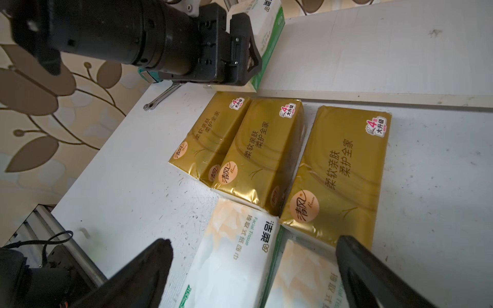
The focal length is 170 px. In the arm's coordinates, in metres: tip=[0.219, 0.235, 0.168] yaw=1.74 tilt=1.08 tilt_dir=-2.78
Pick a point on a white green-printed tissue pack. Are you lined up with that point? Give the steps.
White green-printed tissue pack: pixel (225, 280)
Spot straight below the gripper: (286, 260)
Gap right in the image ≈ -0.069 m
Gap up in the image ≈ -0.017 m
Image right, in the arm's axes = (cos(yaw), sin(yaw)) = (cos(1.74), sin(1.74)) = (-0.168, 0.986)
Image up, in the arm's axes = (-sin(yaw), cos(yaw)) = (-0.986, -0.168)
Move = gap right × image right + gap up × image up = -0.069 × (-0.168, 0.986) + (-0.017) × (-0.986, -0.168) = (0.028, -0.065) m
Goal = tip + move = (0.219, 0.235) + (0.028, -0.065) = (0.247, 0.170) m
Length of the move = √(0.028² + (-0.065)²) = 0.071 m
Lined up (within 0.02 m)? 0.071 ≥ 0.02, so no
